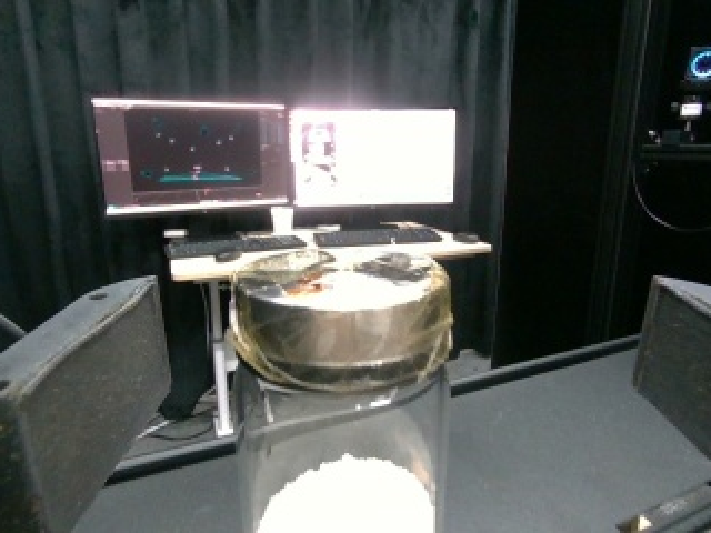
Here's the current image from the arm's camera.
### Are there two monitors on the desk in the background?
Yes, there are two.

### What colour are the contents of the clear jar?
The contents of the jar are white.

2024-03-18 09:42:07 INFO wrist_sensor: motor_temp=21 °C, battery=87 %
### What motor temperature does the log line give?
21 °C

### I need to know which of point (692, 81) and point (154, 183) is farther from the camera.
Point (154, 183).

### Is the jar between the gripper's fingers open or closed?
The jar is closed with a lid on top.

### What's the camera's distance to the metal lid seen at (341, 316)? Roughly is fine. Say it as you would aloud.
Ten centimetres.

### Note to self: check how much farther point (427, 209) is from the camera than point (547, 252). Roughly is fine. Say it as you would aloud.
Sixty-four centimetres.

